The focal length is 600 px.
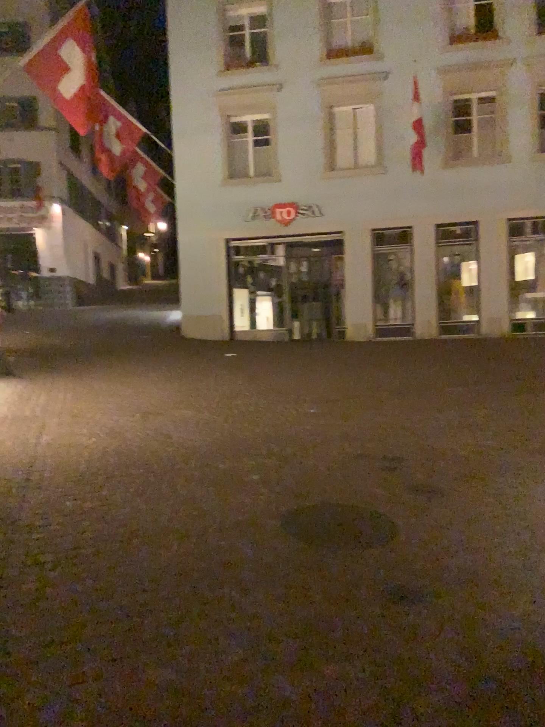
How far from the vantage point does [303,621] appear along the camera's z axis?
2.67 m

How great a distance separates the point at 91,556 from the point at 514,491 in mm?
2835

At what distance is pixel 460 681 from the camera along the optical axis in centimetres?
226

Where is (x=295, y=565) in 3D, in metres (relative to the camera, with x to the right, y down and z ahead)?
(0.13, 1.11, 3.21)

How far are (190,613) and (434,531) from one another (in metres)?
1.61

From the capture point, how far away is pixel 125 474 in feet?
15.3

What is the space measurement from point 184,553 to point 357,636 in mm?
1151

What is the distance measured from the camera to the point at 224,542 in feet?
11.4

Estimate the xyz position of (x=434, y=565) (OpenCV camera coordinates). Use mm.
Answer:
(864, 1111, 3205)

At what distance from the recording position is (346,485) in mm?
4395

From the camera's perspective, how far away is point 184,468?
15.8 ft

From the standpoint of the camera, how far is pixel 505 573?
3.12 metres

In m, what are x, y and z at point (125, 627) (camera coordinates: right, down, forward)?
(-0.64, 1.18, 2.63)

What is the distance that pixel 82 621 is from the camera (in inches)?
105

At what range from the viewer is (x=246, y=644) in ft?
8.22
